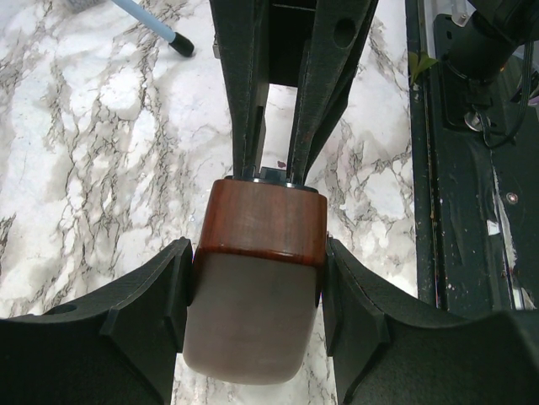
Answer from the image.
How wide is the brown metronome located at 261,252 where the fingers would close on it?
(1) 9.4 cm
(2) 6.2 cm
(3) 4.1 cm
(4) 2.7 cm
(3) 4.1 cm
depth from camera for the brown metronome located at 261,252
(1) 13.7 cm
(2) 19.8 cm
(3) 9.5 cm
(3) 9.5 cm
